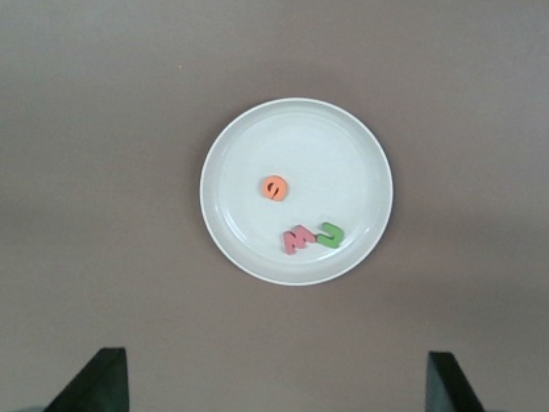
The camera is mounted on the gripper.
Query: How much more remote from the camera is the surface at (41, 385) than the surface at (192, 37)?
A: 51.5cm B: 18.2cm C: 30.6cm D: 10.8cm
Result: D
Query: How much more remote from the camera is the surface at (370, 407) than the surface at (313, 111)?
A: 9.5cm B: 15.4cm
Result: A
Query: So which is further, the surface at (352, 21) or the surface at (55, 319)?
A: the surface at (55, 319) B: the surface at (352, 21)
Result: A
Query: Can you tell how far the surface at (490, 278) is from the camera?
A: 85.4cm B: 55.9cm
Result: B
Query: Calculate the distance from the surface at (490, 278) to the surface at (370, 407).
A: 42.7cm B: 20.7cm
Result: B
